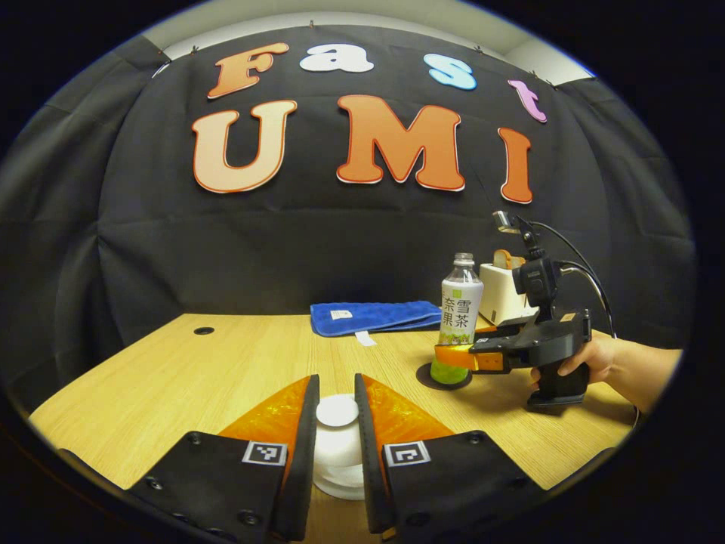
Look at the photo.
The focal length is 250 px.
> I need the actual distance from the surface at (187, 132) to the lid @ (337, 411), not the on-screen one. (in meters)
0.804
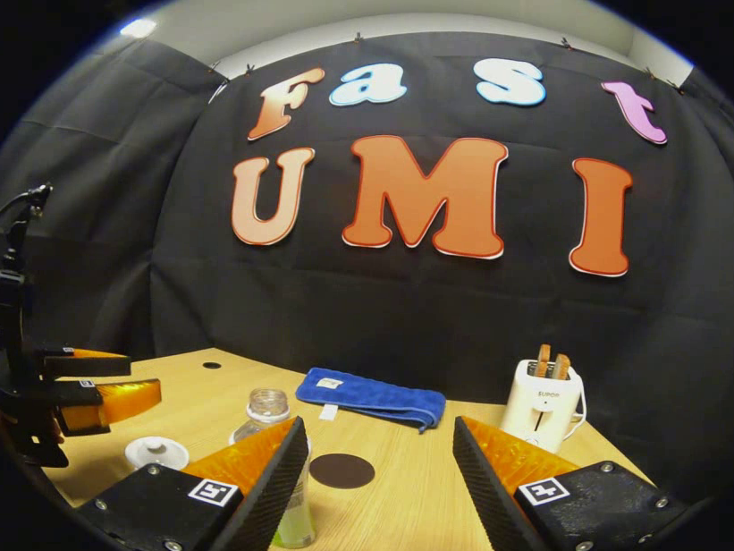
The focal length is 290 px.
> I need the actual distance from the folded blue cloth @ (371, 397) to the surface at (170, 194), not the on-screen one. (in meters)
1.041
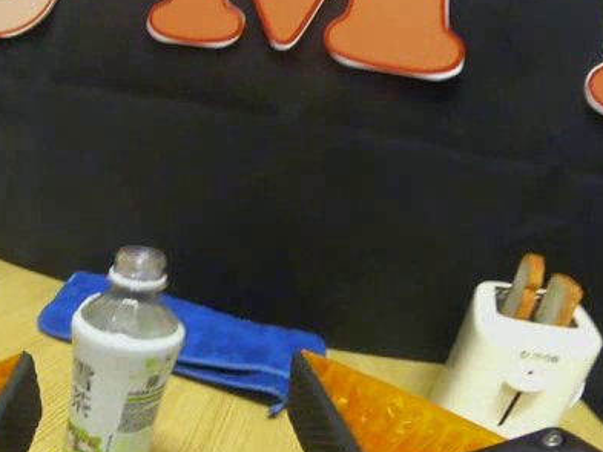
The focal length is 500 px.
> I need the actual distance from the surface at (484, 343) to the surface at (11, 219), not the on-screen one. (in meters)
0.579
